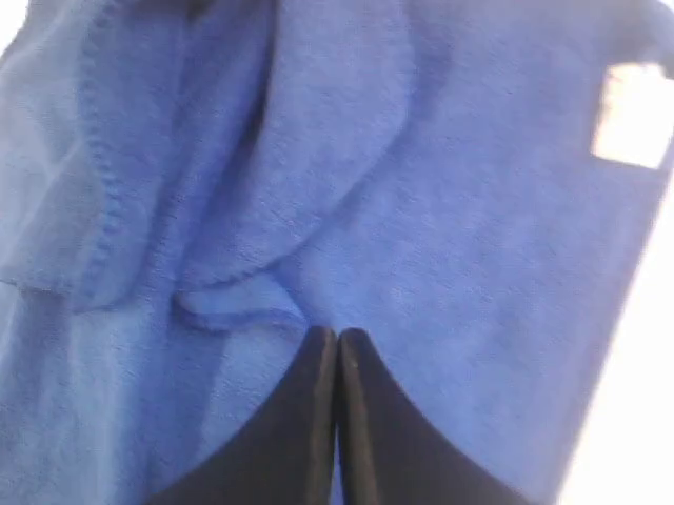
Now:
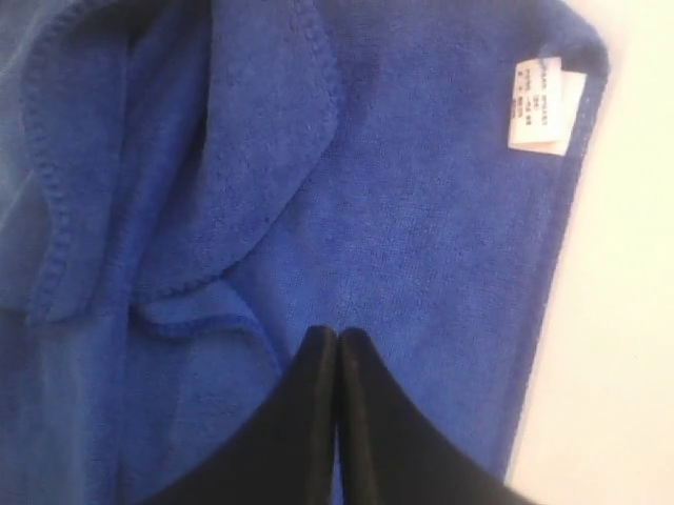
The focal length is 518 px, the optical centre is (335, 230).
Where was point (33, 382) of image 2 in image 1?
[61, 365]
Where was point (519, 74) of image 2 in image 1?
[611, 78]
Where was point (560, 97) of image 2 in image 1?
[658, 106]
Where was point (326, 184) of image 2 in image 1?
[387, 181]
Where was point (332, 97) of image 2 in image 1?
[404, 90]
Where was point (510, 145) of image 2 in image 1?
[593, 153]
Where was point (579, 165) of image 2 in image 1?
[668, 178]
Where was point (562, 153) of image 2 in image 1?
[654, 165]
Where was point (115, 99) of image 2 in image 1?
[169, 76]
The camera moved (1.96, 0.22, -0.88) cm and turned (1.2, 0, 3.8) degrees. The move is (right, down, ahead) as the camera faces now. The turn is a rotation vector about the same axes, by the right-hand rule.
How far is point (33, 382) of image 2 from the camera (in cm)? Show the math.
Same point in image 1: (61, 365)
Lens distortion: small
With the camera's turn undone = (61, 365) rotated by (-1.2, 0, -3.8) degrees = (69, 395)
Parallax in x = 69 - 33 = 36 px
Pixels from centre = 69 - 335 = -266 px
Depth = (focal length · move right - pixels from centre · move ahead) / parallax = (518 · 1.96 - (-266) · (-0.88)) / 36 = (1015.28 - 234.08) / 36 = 781.2 / 36 = 21.7 cm
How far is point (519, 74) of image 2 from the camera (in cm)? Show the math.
Same point in image 1: (611, 78)
Lens distortion: small
With the camera's turn undone = (611, 78) rotated by (-1.2, 0, -3.8) degrees = (599, 72)
Parallax in x = 599 - 519 = 80 px
Pixels from centre = 599 - 335 = 264 px
Depth = (focal length · move right - pixels from centre · move ahead) / parallax = (518 · 1.96 - 264 · (-0.88)) / 80 = (1015.28 - (-232.32)) / 80 = 1247.6 / 80 = 15.6 cm
